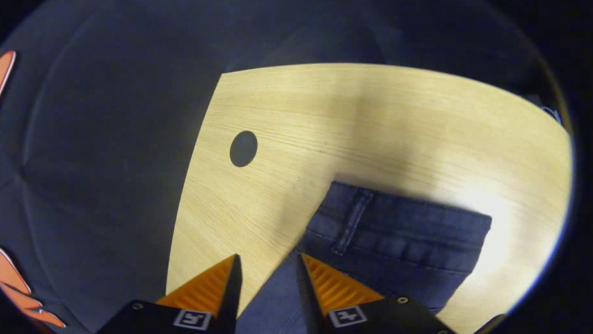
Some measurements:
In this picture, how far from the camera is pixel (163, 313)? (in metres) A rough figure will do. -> About 0.05 metres.
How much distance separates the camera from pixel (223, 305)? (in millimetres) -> About 78 millimetres.
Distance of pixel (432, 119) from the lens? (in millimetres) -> About 163 millimetres.
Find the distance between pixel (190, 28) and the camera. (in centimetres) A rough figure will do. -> About 25 centimetres.
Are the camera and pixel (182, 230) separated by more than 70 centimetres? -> Nope.
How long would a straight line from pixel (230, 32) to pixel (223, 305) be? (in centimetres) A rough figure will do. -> About 44 centimetres.
